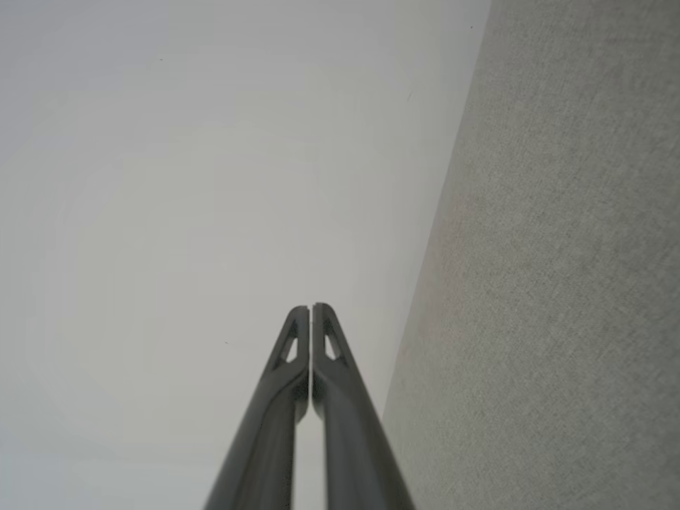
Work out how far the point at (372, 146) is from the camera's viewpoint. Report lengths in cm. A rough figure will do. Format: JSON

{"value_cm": 50}

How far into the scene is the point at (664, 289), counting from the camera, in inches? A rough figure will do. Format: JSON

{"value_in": 6}

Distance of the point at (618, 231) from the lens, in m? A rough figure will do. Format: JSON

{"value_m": 0.16}

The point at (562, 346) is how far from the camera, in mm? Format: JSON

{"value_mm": 190}

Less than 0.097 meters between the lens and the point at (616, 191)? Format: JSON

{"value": false}

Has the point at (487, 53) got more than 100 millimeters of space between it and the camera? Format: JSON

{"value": true}

